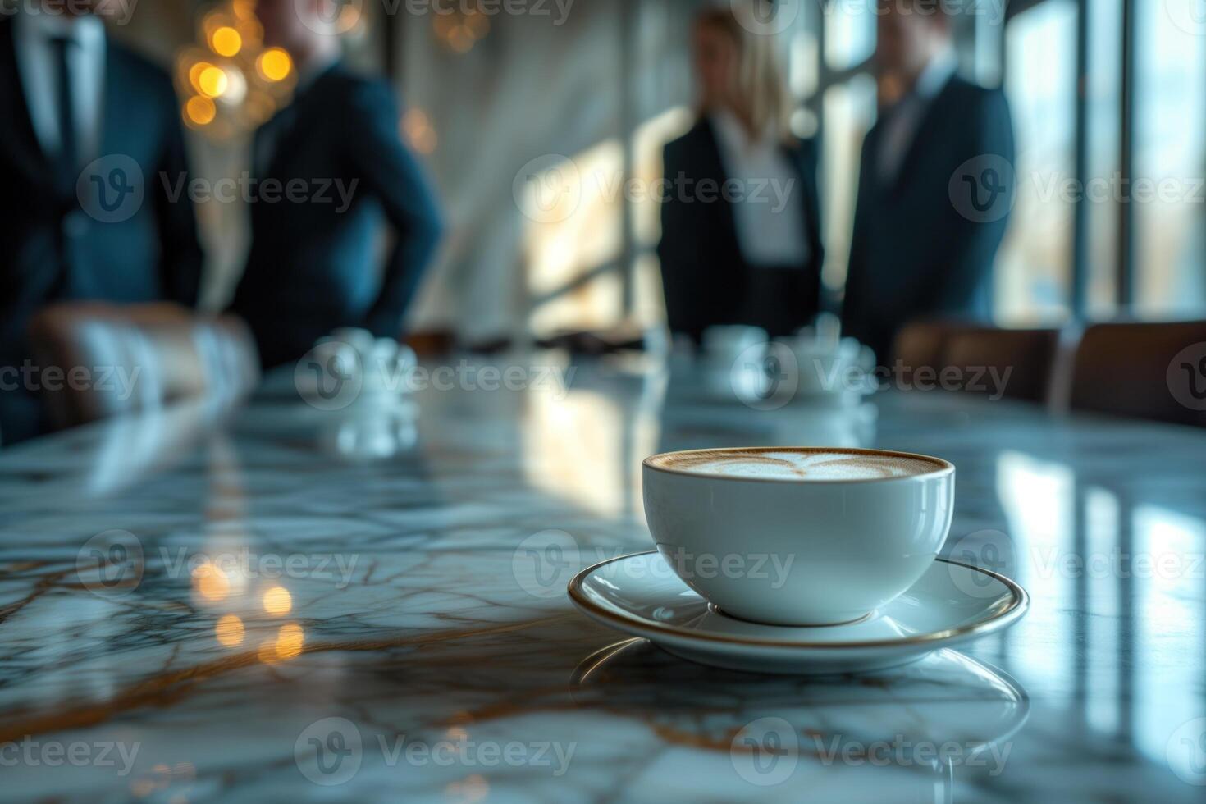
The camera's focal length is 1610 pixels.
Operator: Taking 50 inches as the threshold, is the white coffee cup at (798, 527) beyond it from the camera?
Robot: No
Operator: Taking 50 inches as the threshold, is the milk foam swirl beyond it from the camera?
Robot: No
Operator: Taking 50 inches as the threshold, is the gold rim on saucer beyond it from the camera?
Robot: No
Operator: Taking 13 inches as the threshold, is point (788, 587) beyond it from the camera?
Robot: Yes
